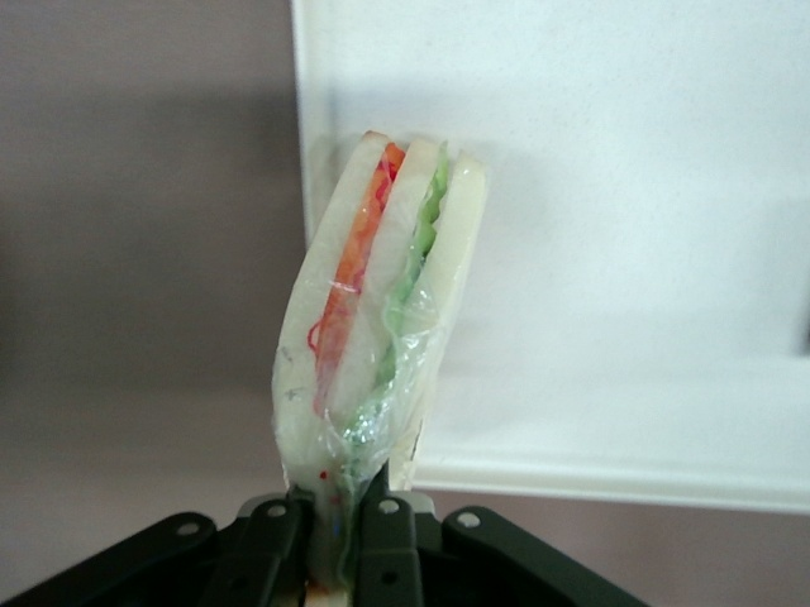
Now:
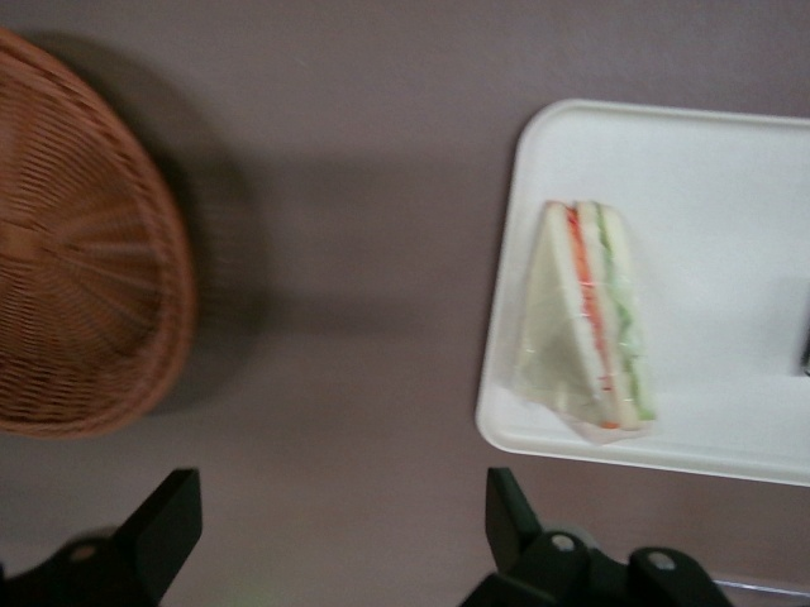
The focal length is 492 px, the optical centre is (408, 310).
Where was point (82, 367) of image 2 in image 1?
out of view
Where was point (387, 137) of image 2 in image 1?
out of view
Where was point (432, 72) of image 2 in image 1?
out of view
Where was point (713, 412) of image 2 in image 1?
[668, 412]
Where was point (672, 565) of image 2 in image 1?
on the gripper
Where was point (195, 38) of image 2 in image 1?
out of view
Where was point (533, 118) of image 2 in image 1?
out of view
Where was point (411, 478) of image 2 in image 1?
hidden
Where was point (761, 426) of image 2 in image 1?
[740, 428]
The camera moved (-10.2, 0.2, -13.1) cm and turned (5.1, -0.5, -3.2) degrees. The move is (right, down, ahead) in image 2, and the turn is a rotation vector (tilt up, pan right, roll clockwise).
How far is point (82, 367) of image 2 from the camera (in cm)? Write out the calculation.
Same point in image 1: out of view, so can't triangulate
Estimated depth ≈ 38.8 cm
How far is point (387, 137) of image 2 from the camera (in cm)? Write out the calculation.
Same point in image 1: out of view, so can't triangulate
Estimated depth ≈ 32.4 cm
